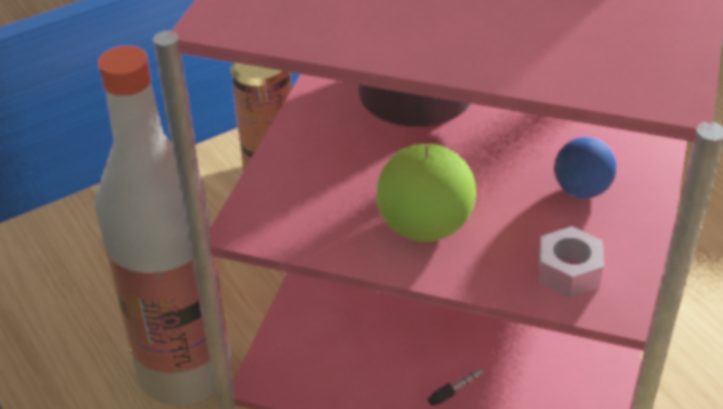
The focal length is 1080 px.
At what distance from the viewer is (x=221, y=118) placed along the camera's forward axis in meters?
1.21

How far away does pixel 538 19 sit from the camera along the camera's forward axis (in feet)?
2.04

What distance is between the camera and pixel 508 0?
63.6cm

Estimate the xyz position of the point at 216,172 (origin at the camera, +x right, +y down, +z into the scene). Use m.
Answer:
(-0.140, -0.031, 1.047)

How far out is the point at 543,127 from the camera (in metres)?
0.81

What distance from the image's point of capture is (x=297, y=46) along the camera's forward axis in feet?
1.99

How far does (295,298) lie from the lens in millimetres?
913

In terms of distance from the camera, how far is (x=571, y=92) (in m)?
0.57

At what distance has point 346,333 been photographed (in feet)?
2.90

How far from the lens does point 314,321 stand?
895 mm
